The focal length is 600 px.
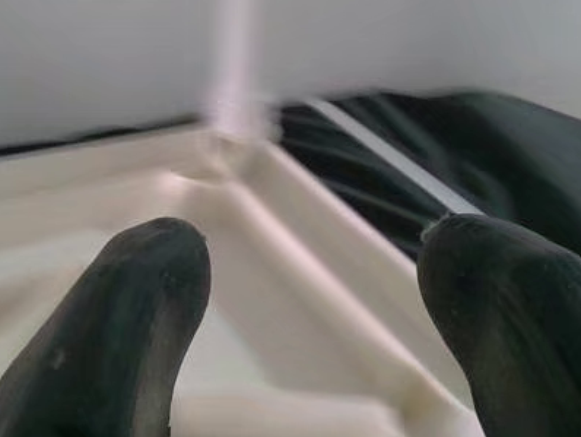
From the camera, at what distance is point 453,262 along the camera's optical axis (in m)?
0.091

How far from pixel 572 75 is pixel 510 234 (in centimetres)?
86.9

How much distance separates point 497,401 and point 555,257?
2.0 cm

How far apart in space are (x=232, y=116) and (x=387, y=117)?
1.024 ft

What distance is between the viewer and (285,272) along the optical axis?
0.381m

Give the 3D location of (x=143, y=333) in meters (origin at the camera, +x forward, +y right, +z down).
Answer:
(0.068, -0.017, 0.013)

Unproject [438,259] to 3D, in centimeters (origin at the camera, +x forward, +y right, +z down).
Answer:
(9.6, 2.4, 0.7)

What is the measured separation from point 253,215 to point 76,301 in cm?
34.4

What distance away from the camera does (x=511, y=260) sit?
7.6 cm

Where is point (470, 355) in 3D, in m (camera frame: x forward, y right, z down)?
(0.085, 0.026, 0.020)

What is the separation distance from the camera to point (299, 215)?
0.413 metres

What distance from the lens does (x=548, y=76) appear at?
2.705ft

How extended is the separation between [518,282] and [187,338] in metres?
0.048

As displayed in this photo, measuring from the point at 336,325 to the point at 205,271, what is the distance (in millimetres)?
250

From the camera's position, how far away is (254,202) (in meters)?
0.413

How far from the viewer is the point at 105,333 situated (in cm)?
6.4

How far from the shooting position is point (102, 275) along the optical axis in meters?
0.072

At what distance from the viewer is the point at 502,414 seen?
0.249 feet
